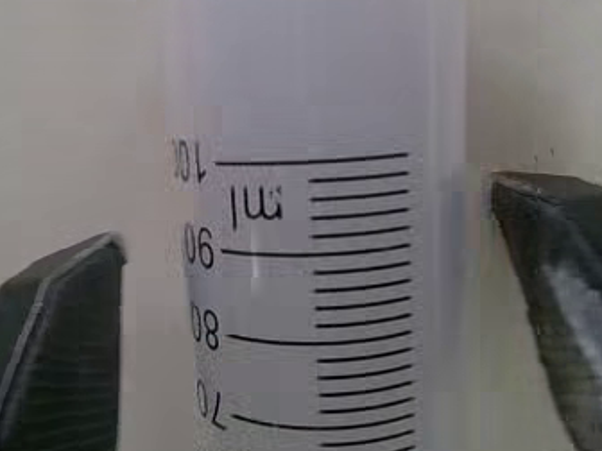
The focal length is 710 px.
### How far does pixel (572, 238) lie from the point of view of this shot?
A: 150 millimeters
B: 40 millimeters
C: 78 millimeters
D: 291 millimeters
C

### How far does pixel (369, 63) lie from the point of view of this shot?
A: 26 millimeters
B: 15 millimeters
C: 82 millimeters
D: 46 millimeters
C

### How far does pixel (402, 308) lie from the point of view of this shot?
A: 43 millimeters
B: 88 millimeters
B

